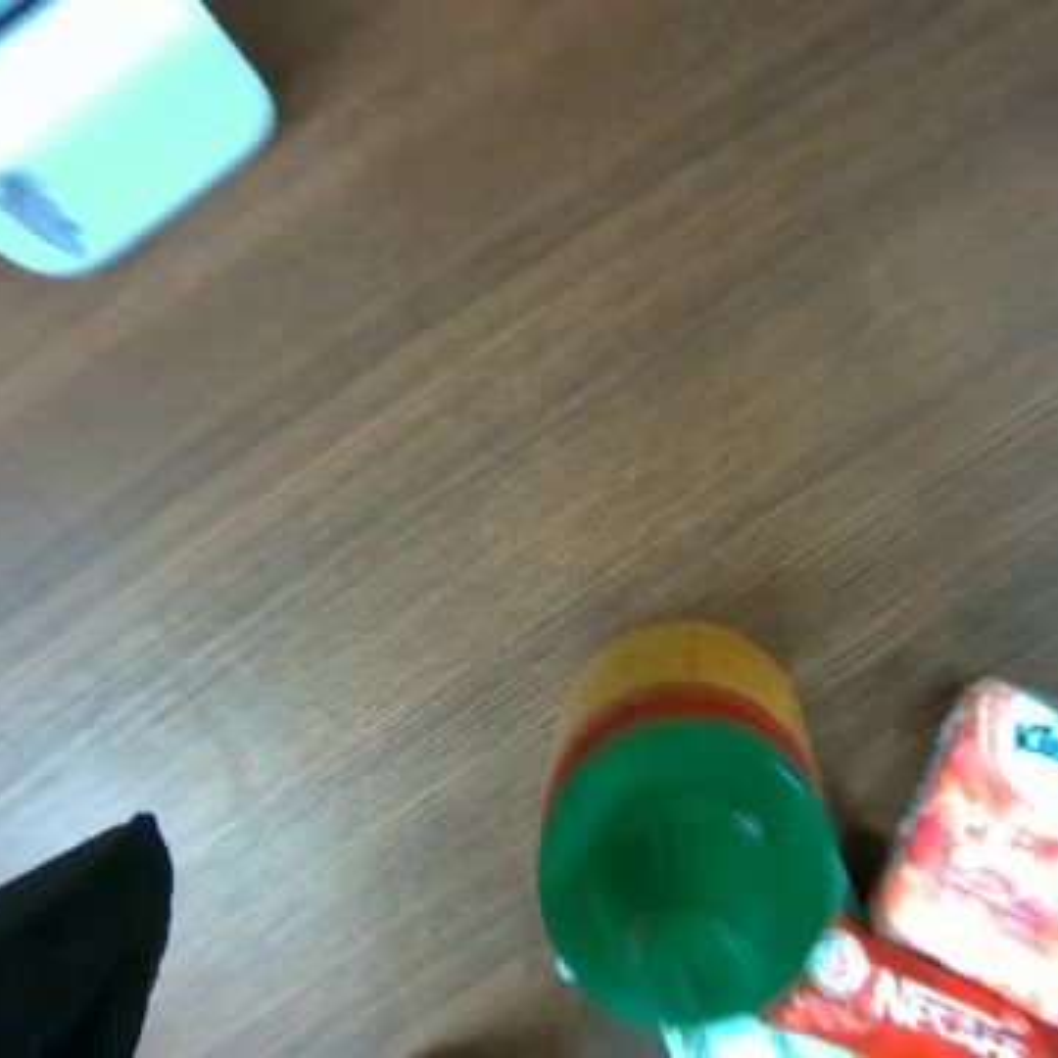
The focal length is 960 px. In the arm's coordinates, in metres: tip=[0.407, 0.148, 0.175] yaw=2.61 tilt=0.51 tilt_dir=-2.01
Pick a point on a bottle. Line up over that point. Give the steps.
Bottle: at (689, 865)
Where the gripper would land: (636, 812)
Error right in the image ≈ 0.007 m
Error up in the image ≈ -0.005 m
Image right, in the arm's axes = (cos(yaw), sin(yaw)) = (cos(2.61), sin(2.61)) = (-0.862, 0.507)
Image up, in the arm's axes = (-sin(yaw), cos(yaw)) = (-0.507, -0.862)
Move = error right × image right + error up × image up = 0.007 × (-0.862, 0.507) + (-0.005) × (-0.507, -0.862) = (-0.003, 0.008) m
Goal = tip + move = (0.407, 0.148) + (-0.003, 0.008) = (0.404, 0.156) m
Distance to move = √((-0.003)² + 0.008²) = 0.009 m
Lined up already (within 0.02 m)? 0.009 < 0.02, so yes
